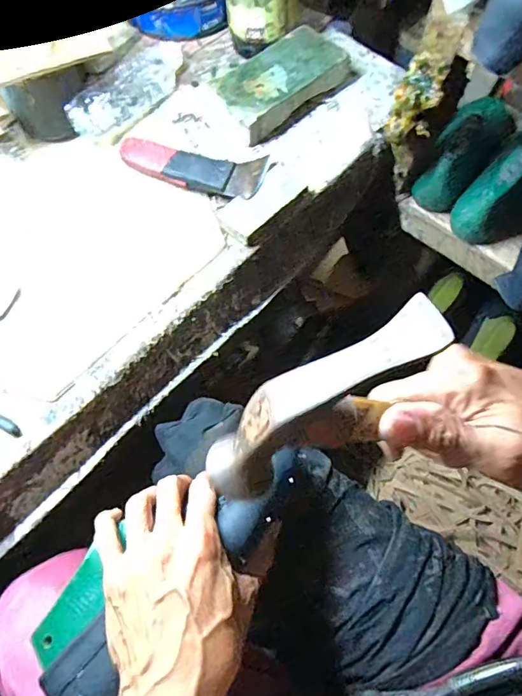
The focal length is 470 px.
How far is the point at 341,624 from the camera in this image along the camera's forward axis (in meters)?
0.394

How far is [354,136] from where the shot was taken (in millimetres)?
596

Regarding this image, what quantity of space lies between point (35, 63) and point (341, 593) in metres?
0.614

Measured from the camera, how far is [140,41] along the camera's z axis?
2.175 ft

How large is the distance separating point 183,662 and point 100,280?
1.229 feet

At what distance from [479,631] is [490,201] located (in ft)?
1.570

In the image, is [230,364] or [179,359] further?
[230,364]

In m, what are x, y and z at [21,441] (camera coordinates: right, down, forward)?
(-0.222, 0.087, 0.432)

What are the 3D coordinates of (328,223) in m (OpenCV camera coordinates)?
(0.091, -0.166, 0.622)

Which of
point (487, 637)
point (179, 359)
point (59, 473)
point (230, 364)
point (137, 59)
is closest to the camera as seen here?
point (487, 637)

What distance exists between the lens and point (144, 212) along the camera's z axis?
548mm

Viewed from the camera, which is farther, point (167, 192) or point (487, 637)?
point (167, 192)

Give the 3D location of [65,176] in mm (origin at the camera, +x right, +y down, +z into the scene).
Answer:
(-240, -210, 571)

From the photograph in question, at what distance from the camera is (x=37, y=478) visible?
1.503 feet

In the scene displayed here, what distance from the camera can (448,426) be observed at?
0.786 feet

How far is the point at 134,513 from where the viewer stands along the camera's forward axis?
14.11 inches

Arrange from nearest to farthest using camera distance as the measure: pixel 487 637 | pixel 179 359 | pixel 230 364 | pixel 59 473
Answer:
1. pixel 487 637
2. pixel 59 473
3. pixel 179 359
4. pixel 230 364

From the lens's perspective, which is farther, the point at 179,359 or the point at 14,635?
the point at 179,359

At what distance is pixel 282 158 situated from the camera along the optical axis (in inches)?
22.50

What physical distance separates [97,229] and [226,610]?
424 millimetres

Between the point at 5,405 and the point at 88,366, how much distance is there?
0.084 meters

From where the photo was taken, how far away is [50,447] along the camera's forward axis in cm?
44.3

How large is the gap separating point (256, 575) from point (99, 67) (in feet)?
2.181
